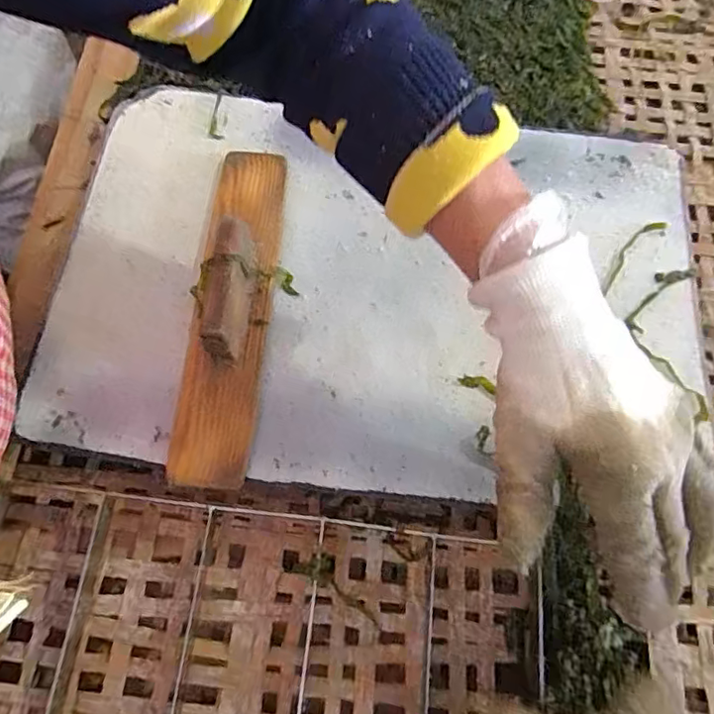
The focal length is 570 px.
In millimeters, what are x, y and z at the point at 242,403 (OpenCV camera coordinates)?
(-69, 28, 342)

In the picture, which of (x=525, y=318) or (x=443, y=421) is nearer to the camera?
(x=525, y=318)

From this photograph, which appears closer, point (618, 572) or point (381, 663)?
point (618, 572)

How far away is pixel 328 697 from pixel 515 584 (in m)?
0.120

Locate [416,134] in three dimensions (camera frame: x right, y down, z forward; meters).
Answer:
(0.025, -0.094, 0.237)

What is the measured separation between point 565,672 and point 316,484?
0.524 feet

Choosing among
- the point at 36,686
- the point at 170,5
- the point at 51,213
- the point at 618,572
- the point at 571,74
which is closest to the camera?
the point at 170,5

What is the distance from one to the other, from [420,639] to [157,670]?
0.472 ft

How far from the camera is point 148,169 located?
0.401 metres

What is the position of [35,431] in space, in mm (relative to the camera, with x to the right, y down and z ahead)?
(-191, 44, 334)

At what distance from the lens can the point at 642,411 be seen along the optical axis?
0.791 ft

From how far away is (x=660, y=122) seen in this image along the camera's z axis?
450mm

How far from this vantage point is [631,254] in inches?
15.16

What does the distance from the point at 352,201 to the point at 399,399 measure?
0.149 meters

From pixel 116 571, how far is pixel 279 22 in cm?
29.9

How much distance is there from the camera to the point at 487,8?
18.80 inches

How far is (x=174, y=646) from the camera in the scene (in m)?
0.314

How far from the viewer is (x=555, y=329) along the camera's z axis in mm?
239

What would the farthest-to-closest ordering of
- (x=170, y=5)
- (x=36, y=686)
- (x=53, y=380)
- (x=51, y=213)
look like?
1. (x=51, y=213)
2. (x=53, y=380)
3. (x=36, y=686)
4. (x=170, y=5)

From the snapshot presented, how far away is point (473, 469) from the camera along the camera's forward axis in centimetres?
33.9

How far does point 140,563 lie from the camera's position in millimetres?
330

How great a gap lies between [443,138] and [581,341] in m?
0.103

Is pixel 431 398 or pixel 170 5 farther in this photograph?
pixel 431 398
